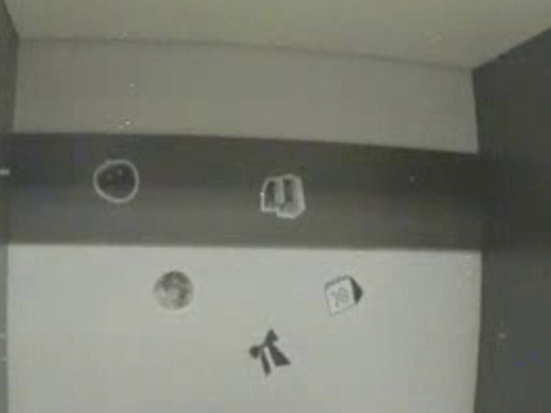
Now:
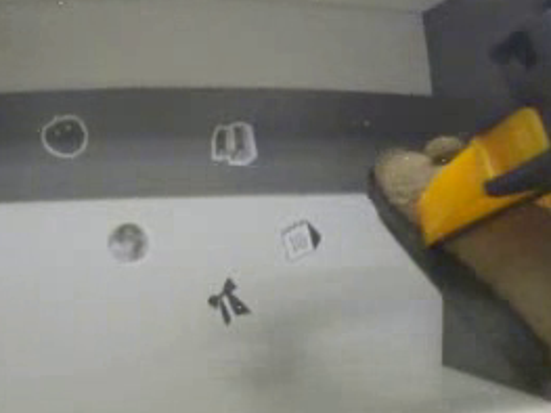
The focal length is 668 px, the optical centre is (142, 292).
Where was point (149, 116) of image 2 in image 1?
[202, 164]
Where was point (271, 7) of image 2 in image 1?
[325, 58]
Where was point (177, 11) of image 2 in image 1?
[233, 59]
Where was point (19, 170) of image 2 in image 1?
[70, 213]
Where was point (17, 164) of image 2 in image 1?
[68, 207]
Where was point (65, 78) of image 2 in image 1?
[120, 122]
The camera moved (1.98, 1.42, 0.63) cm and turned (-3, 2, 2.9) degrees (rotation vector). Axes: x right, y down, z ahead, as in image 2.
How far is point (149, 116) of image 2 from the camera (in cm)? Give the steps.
In image 1: (202, 164)
Lens distortion: too large to triangulate
Depth: about 59.2 cm
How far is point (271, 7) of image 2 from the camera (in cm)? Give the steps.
In image 1: (325, 58)
Lens distortion: too large to triangulate
Depth: about 59.7 cm
